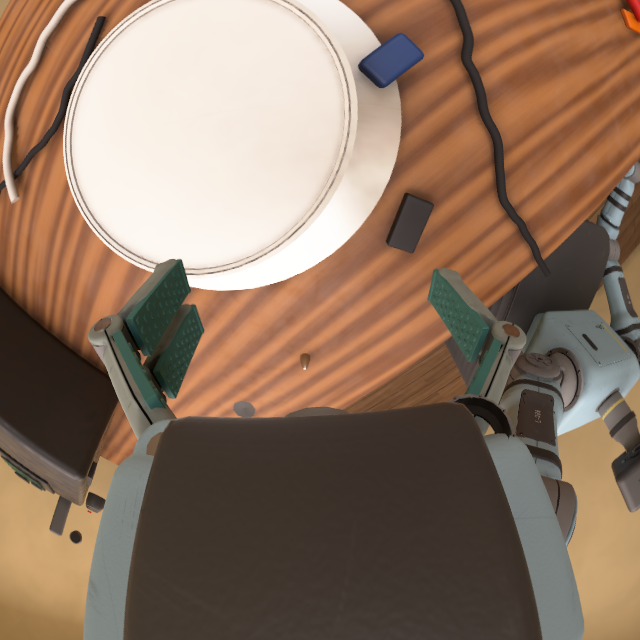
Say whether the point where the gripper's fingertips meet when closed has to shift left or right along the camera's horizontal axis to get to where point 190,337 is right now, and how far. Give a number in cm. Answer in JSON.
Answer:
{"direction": "left", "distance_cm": 5.9}

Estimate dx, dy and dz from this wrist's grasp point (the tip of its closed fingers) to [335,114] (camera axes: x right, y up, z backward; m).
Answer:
(0.015, 0.134, -0.030)

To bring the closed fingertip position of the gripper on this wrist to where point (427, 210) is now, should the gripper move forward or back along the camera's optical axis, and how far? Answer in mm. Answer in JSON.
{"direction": "forward", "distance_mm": 139}

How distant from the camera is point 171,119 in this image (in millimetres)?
153

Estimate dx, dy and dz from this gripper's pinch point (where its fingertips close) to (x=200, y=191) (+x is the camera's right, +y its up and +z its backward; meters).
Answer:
(-0.092, 0.088, -0.060)

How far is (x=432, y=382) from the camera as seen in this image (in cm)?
168.0

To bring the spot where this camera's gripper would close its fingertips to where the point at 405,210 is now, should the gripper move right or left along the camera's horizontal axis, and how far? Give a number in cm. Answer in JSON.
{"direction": "right", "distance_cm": 9.6}

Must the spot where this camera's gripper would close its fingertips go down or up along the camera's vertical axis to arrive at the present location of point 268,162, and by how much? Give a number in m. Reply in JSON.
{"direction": "up", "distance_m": 0.104}

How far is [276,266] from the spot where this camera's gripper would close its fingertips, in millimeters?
192

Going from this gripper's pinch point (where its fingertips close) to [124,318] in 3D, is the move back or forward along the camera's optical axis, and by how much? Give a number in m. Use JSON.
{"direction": "back", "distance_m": 0.049}

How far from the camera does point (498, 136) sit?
214 millimetres

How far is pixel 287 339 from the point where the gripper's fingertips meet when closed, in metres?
0.268

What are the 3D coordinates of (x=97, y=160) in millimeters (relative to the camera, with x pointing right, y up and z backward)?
(-198, 142, -160)

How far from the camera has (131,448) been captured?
647mm

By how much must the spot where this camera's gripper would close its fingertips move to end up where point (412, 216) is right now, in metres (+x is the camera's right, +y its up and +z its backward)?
(0.105, 0.098, -0.144)

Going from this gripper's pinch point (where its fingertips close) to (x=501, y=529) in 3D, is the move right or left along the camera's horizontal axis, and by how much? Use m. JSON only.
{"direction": "right", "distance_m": 0.017}

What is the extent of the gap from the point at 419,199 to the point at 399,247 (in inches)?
2.37

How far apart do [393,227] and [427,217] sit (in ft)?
0.134

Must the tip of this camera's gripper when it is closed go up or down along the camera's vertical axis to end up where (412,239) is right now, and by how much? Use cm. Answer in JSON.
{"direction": "up", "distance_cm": 7.6}

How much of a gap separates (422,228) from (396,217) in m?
0.032
